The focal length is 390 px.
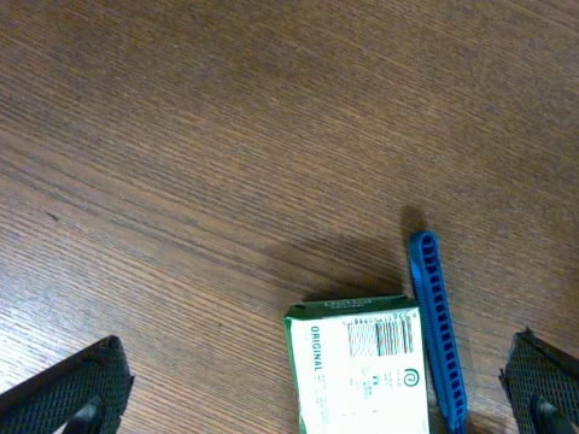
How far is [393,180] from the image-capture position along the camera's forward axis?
0.179m

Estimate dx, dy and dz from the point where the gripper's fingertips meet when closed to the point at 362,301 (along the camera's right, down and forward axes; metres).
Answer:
(0.025, 0.003, 0.074)

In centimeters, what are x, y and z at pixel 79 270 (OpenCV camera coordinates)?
(-9.8, 2.5, 19.1)

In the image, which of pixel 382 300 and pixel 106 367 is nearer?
pixel 106 367

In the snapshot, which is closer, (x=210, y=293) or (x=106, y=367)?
(x=106, y=367)

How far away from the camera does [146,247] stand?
0.189 m

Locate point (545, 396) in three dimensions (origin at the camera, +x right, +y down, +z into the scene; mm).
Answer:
(52, 37, 75)

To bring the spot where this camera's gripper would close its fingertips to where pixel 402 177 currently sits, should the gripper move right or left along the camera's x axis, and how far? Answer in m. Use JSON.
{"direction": "right", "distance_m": 0.046}

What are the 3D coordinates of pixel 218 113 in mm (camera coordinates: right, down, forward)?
(-32, -48, 186)

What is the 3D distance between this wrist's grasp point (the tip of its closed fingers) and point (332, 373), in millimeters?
66

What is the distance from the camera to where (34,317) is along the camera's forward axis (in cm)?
19.3

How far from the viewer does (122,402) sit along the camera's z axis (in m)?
0.096

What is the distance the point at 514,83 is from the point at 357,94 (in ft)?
0.243

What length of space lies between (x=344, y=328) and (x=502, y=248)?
0.086 meters

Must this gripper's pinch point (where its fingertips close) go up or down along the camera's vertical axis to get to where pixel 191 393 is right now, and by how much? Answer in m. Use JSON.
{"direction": "down", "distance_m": 0.049}

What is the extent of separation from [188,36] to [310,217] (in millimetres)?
102

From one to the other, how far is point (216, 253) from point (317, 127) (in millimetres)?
76

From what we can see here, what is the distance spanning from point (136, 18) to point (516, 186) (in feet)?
0.639

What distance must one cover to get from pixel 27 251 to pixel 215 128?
4.18 inches

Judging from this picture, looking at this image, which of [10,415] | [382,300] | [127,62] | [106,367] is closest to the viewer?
[10,415]

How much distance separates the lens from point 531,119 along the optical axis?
0.174 m

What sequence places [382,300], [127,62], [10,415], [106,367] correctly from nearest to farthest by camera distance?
[10,415] → [106,367] → [382,300] → [127,62]

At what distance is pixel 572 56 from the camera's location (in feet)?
0.566

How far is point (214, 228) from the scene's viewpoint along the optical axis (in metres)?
0.186

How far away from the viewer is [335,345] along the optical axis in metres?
0.154

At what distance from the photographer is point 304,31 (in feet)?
0.598

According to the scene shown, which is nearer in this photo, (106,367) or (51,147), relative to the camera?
(106,367)
